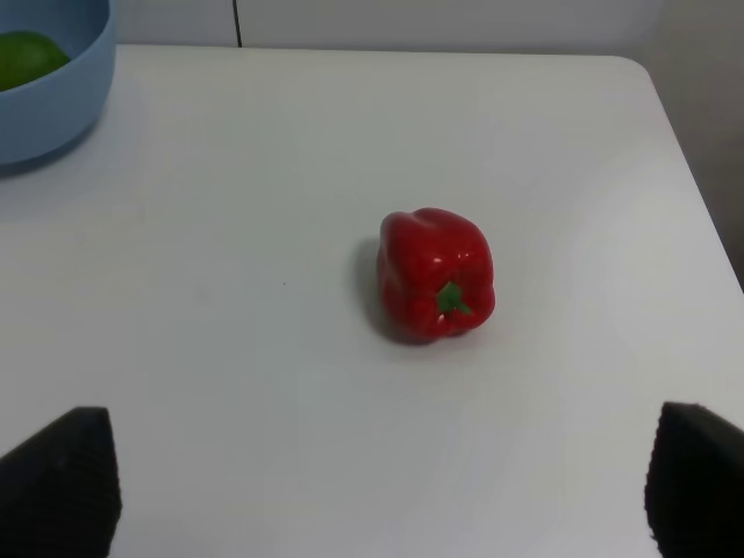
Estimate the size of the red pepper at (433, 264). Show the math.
Physical span ≈ 8.7 cm
Edges: (429, 208), (440, 336)
Span in pixels = √((440 - 429)² + (336 - 208)²) = 128 px
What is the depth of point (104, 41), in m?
0.496
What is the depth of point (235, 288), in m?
0.478
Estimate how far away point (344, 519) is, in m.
0.380
